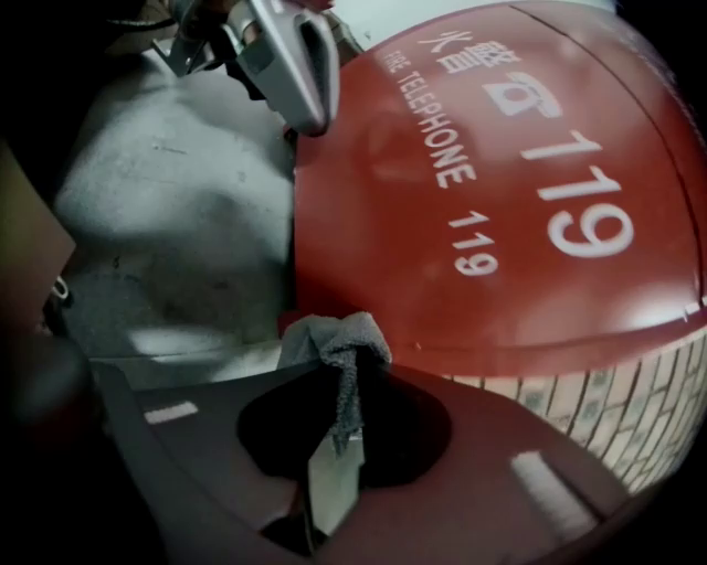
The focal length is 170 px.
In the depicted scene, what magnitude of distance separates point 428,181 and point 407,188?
13mm

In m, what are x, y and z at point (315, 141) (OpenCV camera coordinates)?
(-0.039, -0.149, 0.153)

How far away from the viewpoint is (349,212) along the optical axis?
0.12 meters

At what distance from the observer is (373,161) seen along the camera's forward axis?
107mm

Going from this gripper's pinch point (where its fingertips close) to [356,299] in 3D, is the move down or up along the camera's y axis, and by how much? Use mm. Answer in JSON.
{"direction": "up", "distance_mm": 37}

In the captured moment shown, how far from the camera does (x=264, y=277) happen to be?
17.6cm

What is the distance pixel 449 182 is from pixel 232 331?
0.706 feet

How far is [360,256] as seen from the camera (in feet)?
0.38

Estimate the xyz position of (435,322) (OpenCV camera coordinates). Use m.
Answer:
(0.046, 0.025, 0.083)

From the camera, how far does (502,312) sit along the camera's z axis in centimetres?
6.2

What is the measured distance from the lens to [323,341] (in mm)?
106

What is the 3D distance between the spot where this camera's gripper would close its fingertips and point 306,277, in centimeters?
8.1

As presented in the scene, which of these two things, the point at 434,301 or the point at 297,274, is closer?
the point at 434,301

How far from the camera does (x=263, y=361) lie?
0.17 m

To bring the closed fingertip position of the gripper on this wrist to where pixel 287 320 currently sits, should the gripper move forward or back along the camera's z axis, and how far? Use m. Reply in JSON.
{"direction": "forward", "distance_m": 0.064}

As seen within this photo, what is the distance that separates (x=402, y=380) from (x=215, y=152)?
0.879ft

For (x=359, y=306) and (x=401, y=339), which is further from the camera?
(x=359, y=306)

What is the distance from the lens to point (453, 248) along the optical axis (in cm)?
7.7

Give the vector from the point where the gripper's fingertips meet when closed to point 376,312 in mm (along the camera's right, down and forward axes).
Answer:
(23, -29, 1)

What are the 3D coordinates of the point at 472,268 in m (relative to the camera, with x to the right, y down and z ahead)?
(0.059, -0.004, 0.071)

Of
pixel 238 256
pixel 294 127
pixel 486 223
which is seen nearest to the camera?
pixel 486 223

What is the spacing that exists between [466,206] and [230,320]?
0.21m

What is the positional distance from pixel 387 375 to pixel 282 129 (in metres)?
0.33

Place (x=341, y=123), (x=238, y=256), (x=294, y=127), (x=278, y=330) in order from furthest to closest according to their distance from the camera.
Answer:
(x=278, y=330) → (x=238, y=256) → (x=341, y=123) → (x=294, y=127)

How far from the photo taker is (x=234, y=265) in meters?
0.15

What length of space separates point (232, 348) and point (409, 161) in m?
0.22
